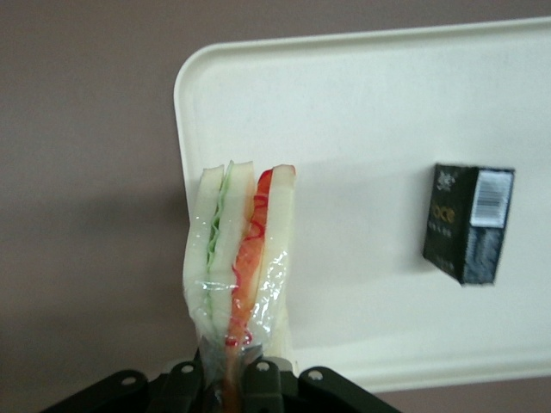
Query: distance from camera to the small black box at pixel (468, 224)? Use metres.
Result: 0.198
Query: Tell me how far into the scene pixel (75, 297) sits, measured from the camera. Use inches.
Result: 10.2
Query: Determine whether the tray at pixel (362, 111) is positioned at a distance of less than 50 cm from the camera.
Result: Yes
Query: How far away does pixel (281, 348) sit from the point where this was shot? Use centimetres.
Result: 12.8
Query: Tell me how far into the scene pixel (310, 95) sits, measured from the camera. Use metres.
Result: 0.239
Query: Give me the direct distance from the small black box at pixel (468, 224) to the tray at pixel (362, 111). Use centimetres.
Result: 10.5
